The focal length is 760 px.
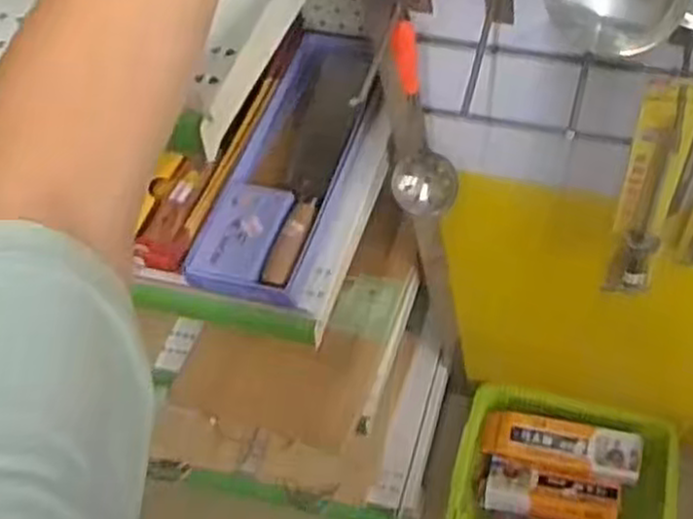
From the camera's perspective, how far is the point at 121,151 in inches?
13.55

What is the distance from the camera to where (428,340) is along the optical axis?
144.1 cm

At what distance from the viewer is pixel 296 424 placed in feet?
3.614

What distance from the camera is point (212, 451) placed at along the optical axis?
1379 millimetres

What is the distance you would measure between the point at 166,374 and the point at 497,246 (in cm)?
63.3

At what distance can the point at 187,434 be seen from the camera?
1.411 m

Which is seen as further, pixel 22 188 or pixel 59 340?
pixel 22 188

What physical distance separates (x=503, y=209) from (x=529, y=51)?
2.593ft

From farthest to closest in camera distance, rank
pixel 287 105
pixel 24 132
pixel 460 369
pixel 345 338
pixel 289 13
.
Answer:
pixel 460 369, pixel 345 338, pixel 287 105, pixel 289 13, pixel 24 132

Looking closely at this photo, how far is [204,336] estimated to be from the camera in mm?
1131

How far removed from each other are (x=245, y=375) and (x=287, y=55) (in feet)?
1.520

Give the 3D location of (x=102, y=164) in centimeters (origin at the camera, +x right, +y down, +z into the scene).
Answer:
(-10.1, -4.1, 33.8)

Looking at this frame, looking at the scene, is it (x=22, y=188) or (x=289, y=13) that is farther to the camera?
(x=289, y=13)

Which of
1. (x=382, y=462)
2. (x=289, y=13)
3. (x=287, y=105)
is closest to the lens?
(x=289, y=13)

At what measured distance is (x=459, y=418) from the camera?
1.491 m

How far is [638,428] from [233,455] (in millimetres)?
703

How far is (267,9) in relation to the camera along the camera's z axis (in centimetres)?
53.6

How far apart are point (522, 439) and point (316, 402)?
1.557 feet

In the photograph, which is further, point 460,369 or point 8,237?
point 460,369

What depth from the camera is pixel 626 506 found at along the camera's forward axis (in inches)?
51.43

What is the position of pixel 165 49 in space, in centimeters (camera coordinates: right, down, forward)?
(-8.1, -9.6, 35.4)

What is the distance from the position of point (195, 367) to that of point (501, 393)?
1.896ft

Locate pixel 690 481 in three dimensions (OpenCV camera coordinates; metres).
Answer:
(0.615, 0.399, 1.333)
